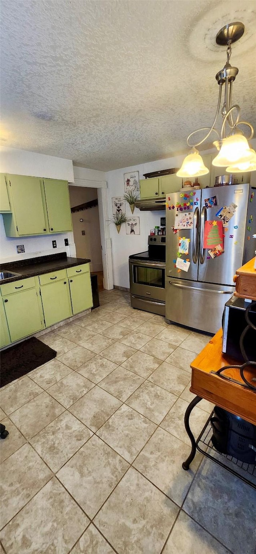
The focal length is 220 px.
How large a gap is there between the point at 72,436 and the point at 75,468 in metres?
0.23

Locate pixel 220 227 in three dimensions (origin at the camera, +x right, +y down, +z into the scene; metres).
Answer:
(1.02, -0.55, 2.43)

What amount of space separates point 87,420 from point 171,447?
2.17ft

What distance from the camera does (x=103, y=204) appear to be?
14.7ft

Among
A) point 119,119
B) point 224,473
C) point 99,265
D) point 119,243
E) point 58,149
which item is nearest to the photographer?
point 224,473

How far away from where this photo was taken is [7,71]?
1.40 metres

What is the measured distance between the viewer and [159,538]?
109 cm

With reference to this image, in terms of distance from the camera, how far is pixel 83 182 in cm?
404

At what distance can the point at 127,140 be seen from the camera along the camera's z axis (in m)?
2.74

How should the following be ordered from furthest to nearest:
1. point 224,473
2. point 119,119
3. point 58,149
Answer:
point 58,149
point 119,119
point 224,473

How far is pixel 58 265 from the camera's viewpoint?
3.27 m

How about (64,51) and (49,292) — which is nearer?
(64,51)

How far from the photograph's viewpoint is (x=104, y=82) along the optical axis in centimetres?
157

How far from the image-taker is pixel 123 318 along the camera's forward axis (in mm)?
3500

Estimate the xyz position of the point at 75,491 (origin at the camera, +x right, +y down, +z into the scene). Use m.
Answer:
(-0.31, 1.26, 1.29)

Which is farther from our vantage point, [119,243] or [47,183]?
[119,243]

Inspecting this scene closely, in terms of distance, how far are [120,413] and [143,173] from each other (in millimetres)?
3694

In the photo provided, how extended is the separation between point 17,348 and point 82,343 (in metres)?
0.81

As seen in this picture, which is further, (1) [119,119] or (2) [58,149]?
(2) [58,149]

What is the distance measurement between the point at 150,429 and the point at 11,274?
2402mm

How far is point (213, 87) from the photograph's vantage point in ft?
5.60

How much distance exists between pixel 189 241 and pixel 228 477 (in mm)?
2152

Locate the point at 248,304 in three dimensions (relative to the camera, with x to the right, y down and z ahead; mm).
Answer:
(608, 138, 1112)
